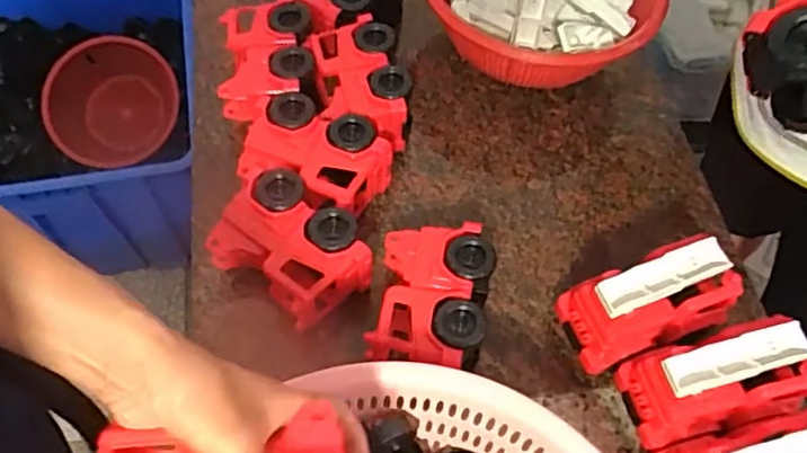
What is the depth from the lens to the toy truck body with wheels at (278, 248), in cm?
68.3
